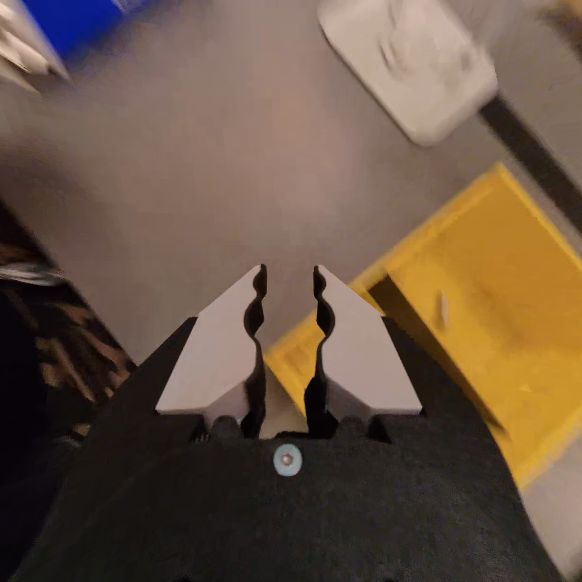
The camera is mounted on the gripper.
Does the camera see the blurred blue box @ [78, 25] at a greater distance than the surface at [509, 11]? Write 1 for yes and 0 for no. 0
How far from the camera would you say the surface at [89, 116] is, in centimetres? ~31.8 cm
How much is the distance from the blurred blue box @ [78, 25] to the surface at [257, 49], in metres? ~0.220 m
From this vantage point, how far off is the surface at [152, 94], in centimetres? ~32.5 cm
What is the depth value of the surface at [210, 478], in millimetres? ~47 mm
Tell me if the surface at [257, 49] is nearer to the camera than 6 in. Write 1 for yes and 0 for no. 0
